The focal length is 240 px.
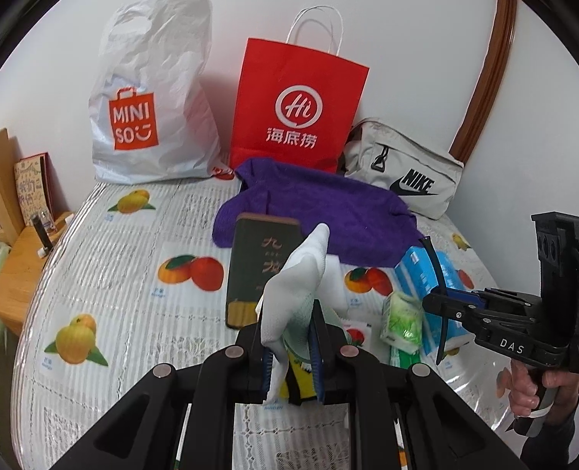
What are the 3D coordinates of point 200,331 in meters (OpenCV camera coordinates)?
(-0.092, 0.098, 0.216)

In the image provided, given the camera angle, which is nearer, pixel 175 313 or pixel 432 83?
pixel 175 313

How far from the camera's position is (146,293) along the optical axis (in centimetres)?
22.7

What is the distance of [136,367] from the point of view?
0.17m

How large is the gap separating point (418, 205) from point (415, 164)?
4.13 inches

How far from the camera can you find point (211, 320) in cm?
22.9

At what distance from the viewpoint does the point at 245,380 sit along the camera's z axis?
0.211 ft

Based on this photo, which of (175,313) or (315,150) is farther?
(315,150)

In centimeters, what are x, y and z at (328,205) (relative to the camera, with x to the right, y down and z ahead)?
(7.4, -5.6, 44.0)

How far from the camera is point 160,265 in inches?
10.21

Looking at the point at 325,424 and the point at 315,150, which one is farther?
the point at 315,150

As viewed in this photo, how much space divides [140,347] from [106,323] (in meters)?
0.05

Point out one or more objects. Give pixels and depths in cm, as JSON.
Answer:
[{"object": "fruit-print bed cover", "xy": [113, 295], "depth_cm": 21.0}, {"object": "purple towel", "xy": [323, 207], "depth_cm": 43.0}, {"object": "dark green box", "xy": [260, 263], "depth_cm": 22.2}, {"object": "blue tissue pack", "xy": [420, 272], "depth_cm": 29.3}, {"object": "Miniso bag", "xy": [148, 106], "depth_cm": 25.3}, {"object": "white foam block", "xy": [334, 272], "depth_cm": 28.1}]

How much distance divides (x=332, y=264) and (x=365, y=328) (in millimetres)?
93

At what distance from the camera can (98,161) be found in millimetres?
309

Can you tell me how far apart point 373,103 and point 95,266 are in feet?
2.20

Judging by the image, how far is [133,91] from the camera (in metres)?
0.23

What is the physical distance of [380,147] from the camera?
48.1cm
